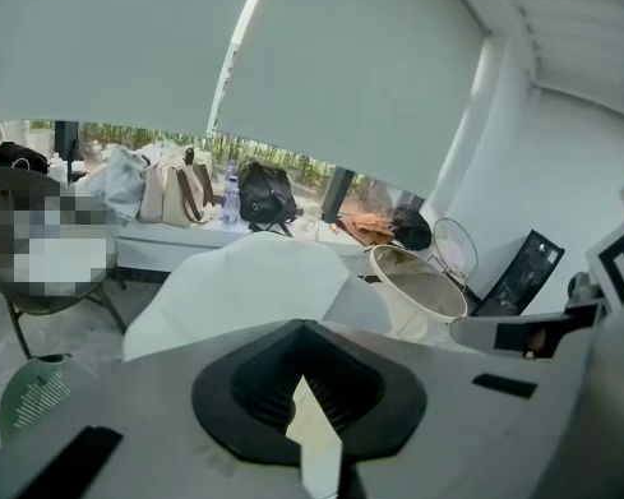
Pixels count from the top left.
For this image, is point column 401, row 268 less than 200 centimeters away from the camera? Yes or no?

yes

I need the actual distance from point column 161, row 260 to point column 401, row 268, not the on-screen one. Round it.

Best guess: 150 centimeters.

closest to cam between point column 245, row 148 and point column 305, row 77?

Pretty sure it's point column 305, row 77.

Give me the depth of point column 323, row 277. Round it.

Its depth is about 72 centimeters.

